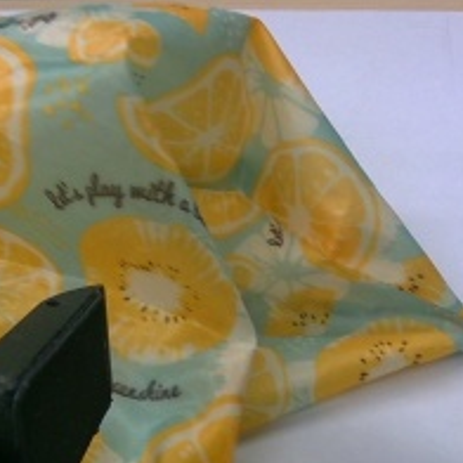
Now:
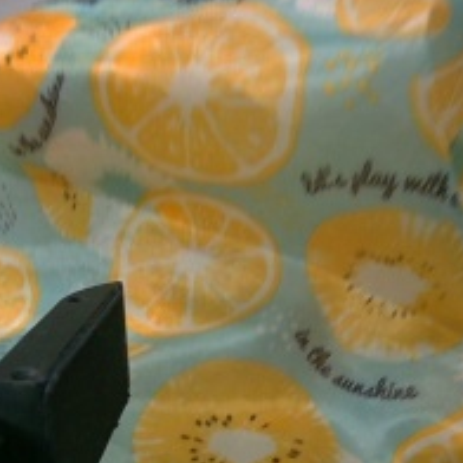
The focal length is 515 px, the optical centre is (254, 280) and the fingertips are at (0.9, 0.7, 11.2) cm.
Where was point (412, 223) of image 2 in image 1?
[146, 228]
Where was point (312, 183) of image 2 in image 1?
[57, 198]
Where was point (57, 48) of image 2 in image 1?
out of view
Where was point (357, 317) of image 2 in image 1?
[133, 325]
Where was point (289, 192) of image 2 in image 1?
[42, 210]
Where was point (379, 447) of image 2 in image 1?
[140, 444]
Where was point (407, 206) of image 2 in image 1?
[138, 213]
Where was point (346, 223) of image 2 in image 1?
[98, 235]
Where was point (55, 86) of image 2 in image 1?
out of view
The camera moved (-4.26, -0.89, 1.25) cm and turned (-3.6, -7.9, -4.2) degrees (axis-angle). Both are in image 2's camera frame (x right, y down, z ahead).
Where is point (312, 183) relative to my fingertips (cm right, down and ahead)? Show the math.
Same point in image 1: (57, 198)
Lens distortion: small
With the camera's turn undone = (57, 198) rotated by (3.6, 7.9, 4.2) degrees = (140, 157)
Parallax in x = 140 - 312 = -172 px
Pixels from centre = 140 - 254 = -114 px
Depth = (focal length × move right - pixels from centre × move ahead) / parallax = (515 × (-4.26) - (-114) × 1.25) / (-172) = (-2193.9 - (-142.5)) / (-172) = -2051.4 / (-172) = 11.9 cm
Right of the camera = (x - centre x) × depth / focal length = (312 - 254) × 11.9 / 515 = 1.3 cm
Down from the camera = (y - centre y) × depth / focal length = (183 - 280) × 11.9 / 515 = -2.2 cm
From the fingertips = (right, down, depth) - fingertips = (1.3, -2.2, 11.9) - (0.9, 0.7, 11.2) = (0.4, -2.9, 0.7) cm
Between the fingers? no
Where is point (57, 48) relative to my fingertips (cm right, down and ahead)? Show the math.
Same point in image 1: out of view, so can't triangulate
Estimated depth ≈ 13.5 cm
Right of the camera = (x - centre x) × depth / focal length = (57 - 254) × 13.5 / 515 = -5.2 cm
Down from the camera = (y - centre y) × depth / focal length = (48 - 280) × 13.5 / 515 = -6.1 cm
From the fingertips = (right, down, depth) - fingertips = (-5.2, -6.1, 13.5) - (0.9, 0.7, 11.2) = (-6.1, -6.8, 2.3) cm
Between the fingers? no
